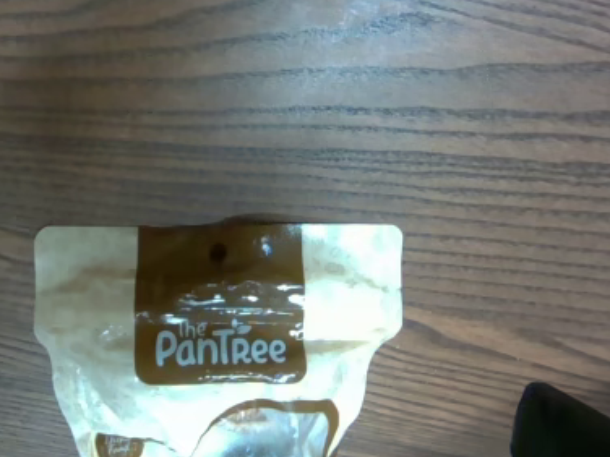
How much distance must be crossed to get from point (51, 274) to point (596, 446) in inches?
7.78

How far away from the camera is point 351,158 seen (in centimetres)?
22.2

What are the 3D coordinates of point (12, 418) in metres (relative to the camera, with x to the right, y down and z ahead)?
(-0.141, 0.093, 0.237)

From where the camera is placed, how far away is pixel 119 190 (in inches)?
8.32

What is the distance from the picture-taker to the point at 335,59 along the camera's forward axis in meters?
0.209

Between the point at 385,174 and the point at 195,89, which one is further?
the point at 385,174

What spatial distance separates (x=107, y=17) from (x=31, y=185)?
75 millimetres

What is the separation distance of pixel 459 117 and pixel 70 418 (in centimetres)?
21.7

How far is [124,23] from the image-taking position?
0.193 meters

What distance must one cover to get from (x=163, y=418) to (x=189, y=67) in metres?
0.148

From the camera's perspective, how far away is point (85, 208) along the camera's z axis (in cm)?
21.1

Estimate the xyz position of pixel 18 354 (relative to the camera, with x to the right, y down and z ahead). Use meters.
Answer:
(-0.132, 0.058, 0.227)

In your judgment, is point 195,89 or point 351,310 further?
point 351,310

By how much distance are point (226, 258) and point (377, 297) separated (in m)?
0.066

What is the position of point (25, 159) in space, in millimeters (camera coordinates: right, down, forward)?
(-115, -28, 202)

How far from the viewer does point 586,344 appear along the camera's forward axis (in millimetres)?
267

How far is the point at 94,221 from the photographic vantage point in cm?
21.3

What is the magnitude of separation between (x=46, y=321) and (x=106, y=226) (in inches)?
1.86

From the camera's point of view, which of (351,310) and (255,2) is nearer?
(255,2)

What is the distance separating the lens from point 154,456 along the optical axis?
240mm

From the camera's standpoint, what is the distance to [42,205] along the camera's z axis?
8.19 inches
